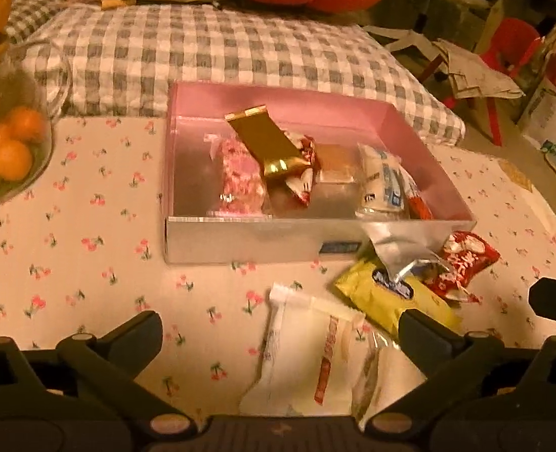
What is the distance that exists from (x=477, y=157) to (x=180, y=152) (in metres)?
0.397

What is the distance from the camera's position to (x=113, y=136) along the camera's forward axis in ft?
1.111

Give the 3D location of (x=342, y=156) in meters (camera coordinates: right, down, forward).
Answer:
(0.060, -0.065, 0.343)

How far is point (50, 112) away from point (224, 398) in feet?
1.066

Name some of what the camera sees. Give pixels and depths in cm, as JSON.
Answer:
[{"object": "gold bar", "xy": [268, 145], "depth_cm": 30.8}, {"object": "pink box", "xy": [319, 231], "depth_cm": 25.4}, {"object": "white packet", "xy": [309, 363], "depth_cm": 20.7}, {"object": "cherry-print tablecloth", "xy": [31, 236], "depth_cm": 24.5}]

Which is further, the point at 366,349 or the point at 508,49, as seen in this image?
the point at 508,49

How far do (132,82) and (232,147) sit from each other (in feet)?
0.471

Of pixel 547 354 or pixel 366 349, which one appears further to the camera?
pixel 366 349

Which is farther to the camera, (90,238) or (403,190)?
(403,190)

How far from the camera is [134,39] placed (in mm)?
352

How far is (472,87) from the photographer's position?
110.0cm

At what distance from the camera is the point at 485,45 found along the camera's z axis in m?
1.777

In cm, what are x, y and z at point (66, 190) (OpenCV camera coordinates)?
(-18.0, -3.0, 28.2)

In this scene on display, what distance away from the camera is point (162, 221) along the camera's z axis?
0.282 metres

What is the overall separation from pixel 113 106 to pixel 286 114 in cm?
18.8

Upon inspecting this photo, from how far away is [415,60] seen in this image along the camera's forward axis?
1769 mm

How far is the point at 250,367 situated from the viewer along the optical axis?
8.49 inches

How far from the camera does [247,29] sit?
414 mm
